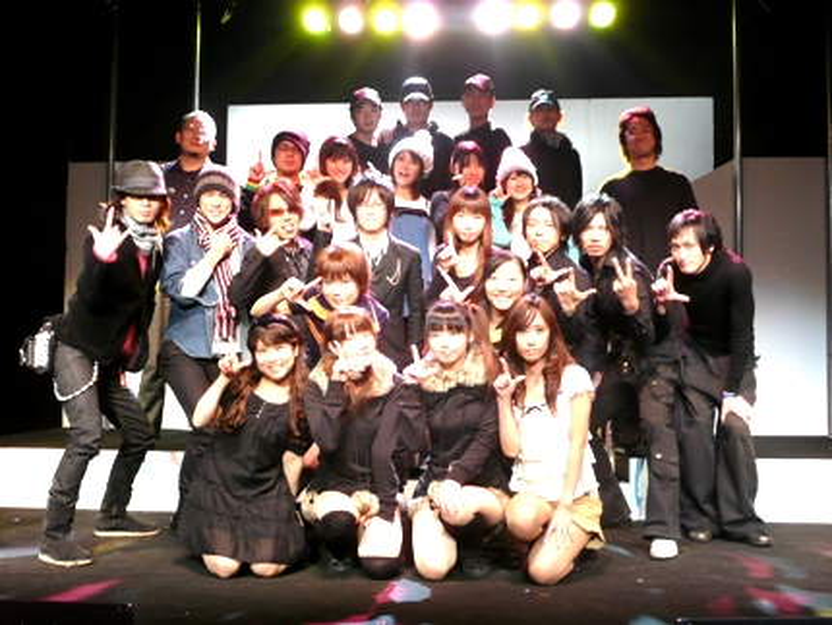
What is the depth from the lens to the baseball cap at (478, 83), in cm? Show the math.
Edges: (463, 84), (494, 88)
Actual size across the view ≈ 18.2 cm
Size in the image = √((494 - 463)² + (88 - 84)²) = 31 px
Focal length ≈ 1150 px
Distance from the camera = focal length · actual size / size in the image = 1150 · 18.2 / 31 = 675.2 cm
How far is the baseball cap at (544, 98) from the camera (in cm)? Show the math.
Edges: (528, 106), (560, 106)
Actual size across the view ≈ 18.7 cm
Size in the image = 560 - 528 = 32 px
Distance from the camera = focal length · actual size / size in the image = 1150 · 18.7 / 32 = 672.0 cm
